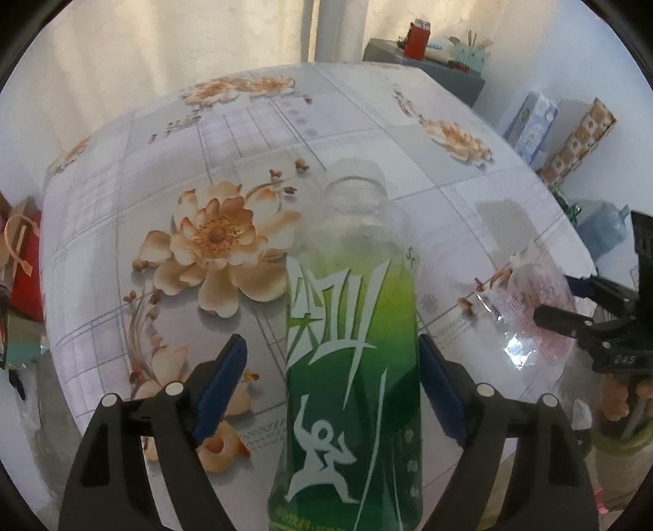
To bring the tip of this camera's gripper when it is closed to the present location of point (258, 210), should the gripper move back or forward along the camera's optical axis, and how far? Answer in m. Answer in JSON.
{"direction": "forward", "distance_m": 0.057}

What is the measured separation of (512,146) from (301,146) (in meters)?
1.416

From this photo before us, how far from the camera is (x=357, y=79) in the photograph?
0.317 m

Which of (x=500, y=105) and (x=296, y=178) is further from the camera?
(x=500, y=105)

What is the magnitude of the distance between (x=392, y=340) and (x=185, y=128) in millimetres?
313

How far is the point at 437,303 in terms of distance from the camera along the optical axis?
0.171 metres

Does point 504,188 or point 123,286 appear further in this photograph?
point 504,188

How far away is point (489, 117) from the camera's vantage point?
955 mm

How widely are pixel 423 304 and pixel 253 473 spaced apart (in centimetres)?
16.0

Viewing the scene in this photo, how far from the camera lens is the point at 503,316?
172 millimetres

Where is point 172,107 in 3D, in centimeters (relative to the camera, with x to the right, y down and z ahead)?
(-22.3, -24.2, 25.4)

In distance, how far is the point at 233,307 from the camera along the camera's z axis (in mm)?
154

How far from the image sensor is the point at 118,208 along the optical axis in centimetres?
17.7

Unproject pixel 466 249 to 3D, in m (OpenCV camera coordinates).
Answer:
(0.122, -0.021, 0.194)

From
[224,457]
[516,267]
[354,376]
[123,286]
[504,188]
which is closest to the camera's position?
[354,376]

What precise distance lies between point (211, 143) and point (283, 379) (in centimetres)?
23.7

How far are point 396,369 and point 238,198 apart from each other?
0.173 metres

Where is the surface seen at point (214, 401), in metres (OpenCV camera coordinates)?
(-0.040, 0.045, 0.075)

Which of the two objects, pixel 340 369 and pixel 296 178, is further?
pixel 296 178

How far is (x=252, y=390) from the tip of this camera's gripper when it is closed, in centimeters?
5.6

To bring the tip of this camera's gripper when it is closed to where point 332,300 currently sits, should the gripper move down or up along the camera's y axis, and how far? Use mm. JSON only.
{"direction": "up", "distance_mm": 24}

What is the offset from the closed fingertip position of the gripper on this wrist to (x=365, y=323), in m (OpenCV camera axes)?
(0.016, -0.015, -0.034)

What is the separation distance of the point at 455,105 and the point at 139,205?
0.485 metres

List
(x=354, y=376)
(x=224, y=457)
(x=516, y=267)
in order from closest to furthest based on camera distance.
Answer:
(x=354, y=376) → (x=224, y=457) → (x=516, y=267)

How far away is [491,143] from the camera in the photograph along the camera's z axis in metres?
0.289

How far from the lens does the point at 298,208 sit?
0.192m

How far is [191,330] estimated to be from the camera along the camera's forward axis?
144mm
